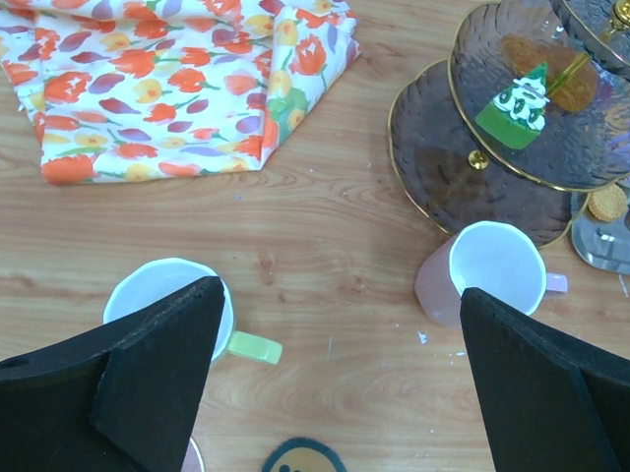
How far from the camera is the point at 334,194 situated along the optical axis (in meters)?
0.45

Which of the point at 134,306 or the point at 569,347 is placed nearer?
the point at 569,347

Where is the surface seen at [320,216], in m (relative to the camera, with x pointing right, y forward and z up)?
(0.006, 0.442, 0.020)

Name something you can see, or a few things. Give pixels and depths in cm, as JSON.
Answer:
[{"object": "green cake", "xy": [519, 103], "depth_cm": 33.0}]

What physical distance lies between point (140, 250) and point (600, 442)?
0.41 metres

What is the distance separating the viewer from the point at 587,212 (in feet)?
1.57

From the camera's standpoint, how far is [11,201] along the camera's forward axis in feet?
1.35

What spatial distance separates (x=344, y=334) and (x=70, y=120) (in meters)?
0.33

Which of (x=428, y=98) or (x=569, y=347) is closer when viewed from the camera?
(x=569, y=347)

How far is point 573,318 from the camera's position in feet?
1.44

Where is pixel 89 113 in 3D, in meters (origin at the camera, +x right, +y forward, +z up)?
(-0.224, 0.436, 0.122)

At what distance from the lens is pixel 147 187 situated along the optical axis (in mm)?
430

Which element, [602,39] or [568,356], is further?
[602,39]

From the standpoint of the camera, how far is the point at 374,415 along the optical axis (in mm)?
389

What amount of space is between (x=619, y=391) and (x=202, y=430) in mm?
371

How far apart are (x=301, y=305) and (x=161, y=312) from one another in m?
0.31

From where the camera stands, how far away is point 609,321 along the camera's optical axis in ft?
1.46

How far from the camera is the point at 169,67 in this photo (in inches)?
18.21
